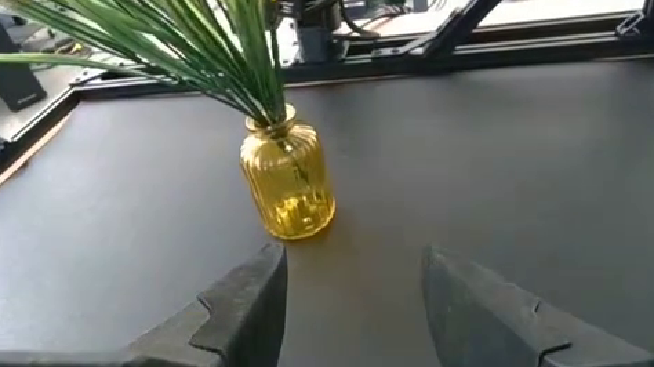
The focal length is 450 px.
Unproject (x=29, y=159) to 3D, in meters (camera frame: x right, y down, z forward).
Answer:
(-0.370, -0.030, 0.545)

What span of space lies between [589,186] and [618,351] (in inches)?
12.64

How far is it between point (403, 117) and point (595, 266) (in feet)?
0.75

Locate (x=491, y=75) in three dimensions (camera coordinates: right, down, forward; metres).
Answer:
(0.179, -0.117, 0.489)

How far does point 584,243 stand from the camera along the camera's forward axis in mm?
300

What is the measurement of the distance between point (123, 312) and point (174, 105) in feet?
1.05

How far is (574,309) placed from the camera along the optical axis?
0.27 metres

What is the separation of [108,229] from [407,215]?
27.2cm

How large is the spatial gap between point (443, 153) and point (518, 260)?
12.9 cm

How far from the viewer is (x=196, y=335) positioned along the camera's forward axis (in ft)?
0.20

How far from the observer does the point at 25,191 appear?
1.605 ft

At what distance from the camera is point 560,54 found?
483 millimetres

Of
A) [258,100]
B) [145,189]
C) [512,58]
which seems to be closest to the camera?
[258,100]

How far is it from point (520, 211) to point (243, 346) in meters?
0.31

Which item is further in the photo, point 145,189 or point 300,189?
point 145,189

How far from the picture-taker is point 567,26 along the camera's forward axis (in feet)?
1.67

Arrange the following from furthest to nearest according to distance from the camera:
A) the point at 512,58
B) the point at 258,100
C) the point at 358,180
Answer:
the point at 512,58 → the point at 358,180 → the point at 258,100

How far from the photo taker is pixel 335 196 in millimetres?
383

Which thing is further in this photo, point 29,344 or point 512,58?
point 512,58

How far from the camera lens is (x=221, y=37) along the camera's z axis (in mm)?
247

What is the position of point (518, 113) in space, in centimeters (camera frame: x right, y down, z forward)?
(18.0, -6.6, 42.5)

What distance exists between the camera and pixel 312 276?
1.048 ft

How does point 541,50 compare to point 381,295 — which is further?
point 541,50
